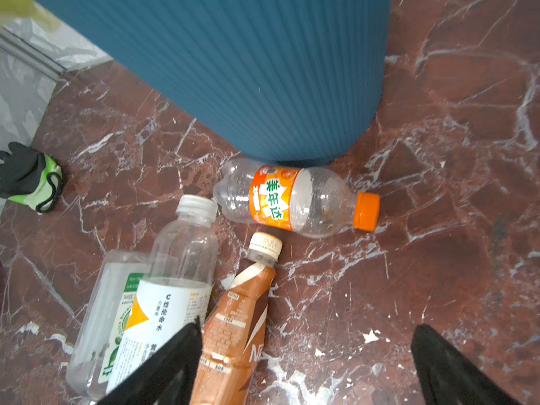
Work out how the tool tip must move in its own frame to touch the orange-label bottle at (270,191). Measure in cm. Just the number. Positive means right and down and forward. -2.7, -0.6, 12.3
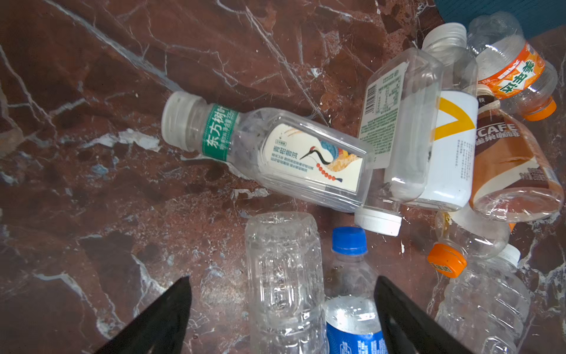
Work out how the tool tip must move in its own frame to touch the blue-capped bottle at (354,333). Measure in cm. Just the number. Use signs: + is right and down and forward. 6.0, 8.9, 2.7
